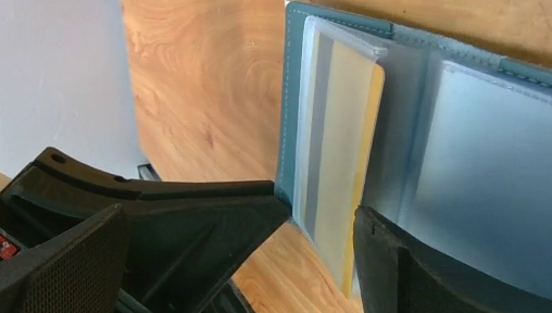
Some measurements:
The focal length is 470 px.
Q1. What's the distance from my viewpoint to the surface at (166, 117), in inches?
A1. Its depth is about 20 inches.

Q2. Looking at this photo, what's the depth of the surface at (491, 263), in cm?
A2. Its depth is about 12 centimetres.

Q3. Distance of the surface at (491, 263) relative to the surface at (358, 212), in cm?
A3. approx 4 centimetres

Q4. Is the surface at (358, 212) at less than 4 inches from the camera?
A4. no

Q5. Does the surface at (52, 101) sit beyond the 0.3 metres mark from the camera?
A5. yes

